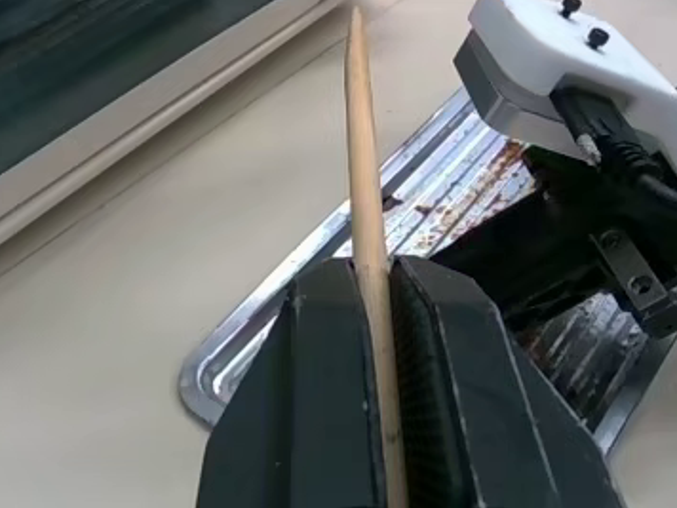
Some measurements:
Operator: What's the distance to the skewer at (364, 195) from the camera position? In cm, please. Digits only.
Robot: 11.8
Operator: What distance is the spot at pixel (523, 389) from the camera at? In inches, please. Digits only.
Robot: 2.8
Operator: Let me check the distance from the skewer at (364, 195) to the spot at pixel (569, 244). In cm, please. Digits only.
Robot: 13.4
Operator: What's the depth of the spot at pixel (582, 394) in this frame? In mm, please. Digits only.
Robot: 270
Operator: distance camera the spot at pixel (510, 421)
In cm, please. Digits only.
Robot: 6.7
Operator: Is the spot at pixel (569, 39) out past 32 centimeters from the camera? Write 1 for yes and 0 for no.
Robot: 0
